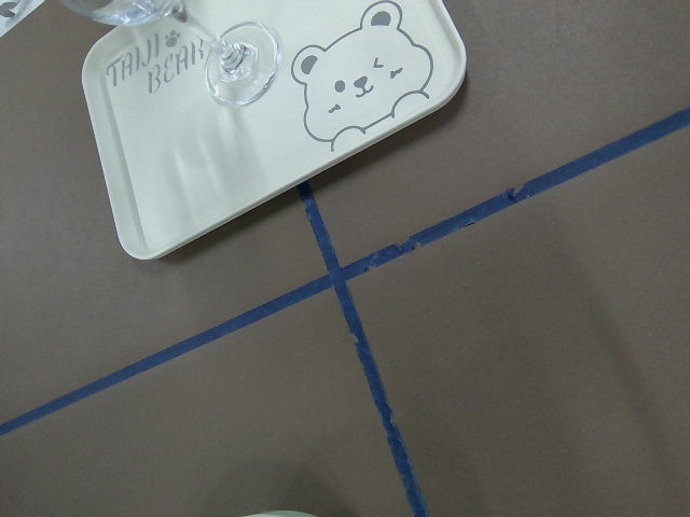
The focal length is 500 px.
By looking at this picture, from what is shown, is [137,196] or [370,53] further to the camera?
[137,196]

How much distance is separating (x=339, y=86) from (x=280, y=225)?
0.369 feet

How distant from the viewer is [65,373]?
44.0cm

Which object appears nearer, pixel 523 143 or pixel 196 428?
pixel 523 143

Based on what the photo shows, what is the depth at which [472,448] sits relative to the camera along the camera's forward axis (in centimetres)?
30.6

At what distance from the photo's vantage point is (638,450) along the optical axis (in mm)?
273

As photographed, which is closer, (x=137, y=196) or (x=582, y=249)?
(x=582, y=249)

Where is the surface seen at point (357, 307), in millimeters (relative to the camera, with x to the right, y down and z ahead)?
(8, 35, 346)

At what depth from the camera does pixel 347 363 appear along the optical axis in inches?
13.50

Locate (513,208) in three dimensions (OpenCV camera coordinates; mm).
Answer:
(106, -31, 315)

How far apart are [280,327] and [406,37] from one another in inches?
9.00

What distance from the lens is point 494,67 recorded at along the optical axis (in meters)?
0.331

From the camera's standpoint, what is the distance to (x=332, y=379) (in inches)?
13.61

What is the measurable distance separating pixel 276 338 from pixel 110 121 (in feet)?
0.855

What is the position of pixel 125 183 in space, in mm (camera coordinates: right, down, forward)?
(-193, -64, 436)

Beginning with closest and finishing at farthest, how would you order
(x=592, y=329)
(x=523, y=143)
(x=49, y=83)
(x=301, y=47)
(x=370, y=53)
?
(x=592, y=329)
(x=523, y=143)
(x=370, y=53)
(x=301, y=47)
(x=49, y=83)

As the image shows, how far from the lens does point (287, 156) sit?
380mm

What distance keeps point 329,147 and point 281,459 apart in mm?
227

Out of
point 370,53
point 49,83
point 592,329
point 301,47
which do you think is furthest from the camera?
point 49,83

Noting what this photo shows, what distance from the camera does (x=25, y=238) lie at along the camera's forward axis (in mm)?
482

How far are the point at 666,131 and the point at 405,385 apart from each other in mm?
218

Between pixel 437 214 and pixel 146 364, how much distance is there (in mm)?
264

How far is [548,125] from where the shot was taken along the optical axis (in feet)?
1.029
